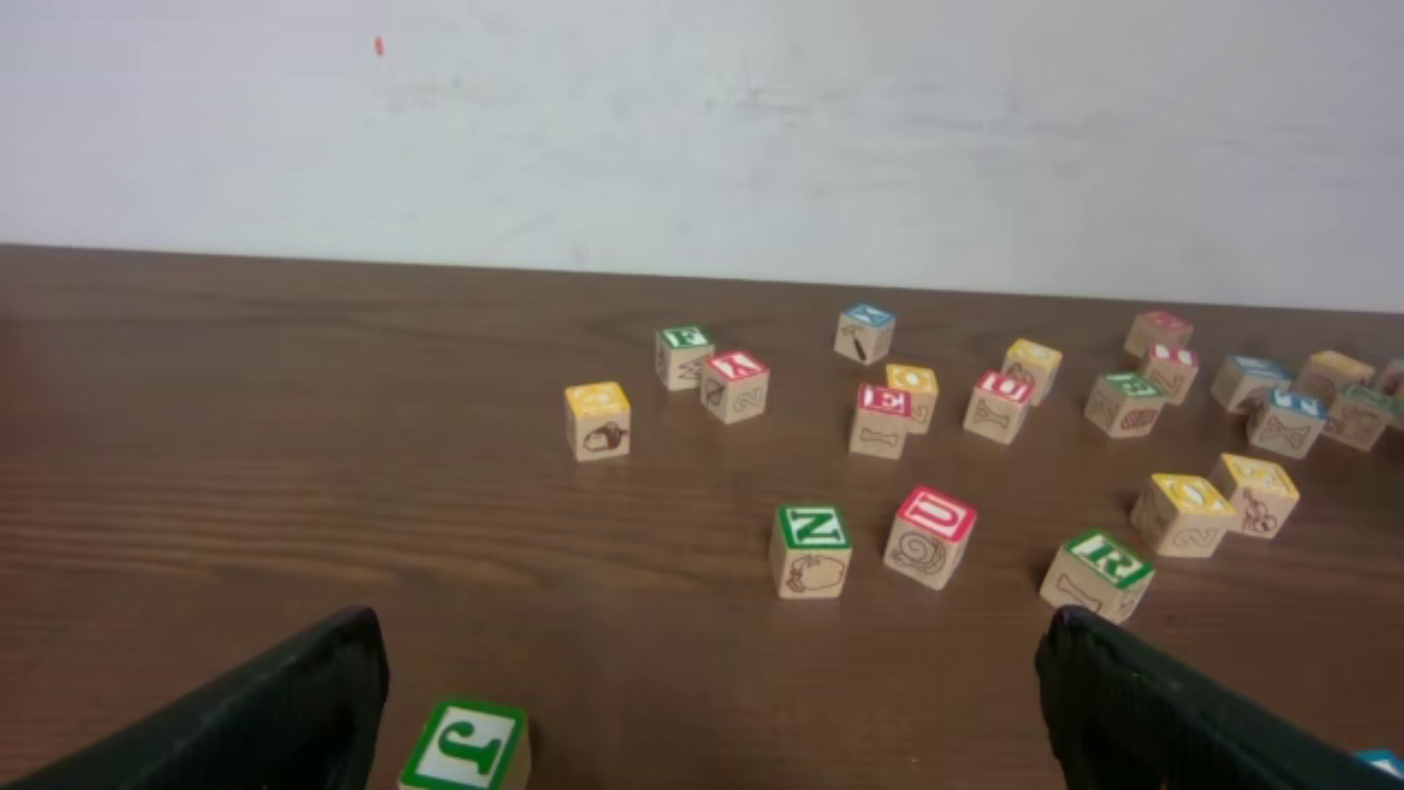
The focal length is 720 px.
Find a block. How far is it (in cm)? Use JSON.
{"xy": [470, 755], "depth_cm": 21.5}
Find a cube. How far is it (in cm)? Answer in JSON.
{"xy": [812, 545], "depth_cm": 30.4}
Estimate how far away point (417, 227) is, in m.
0.58
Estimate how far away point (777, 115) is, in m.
0.55
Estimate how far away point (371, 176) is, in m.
0.56
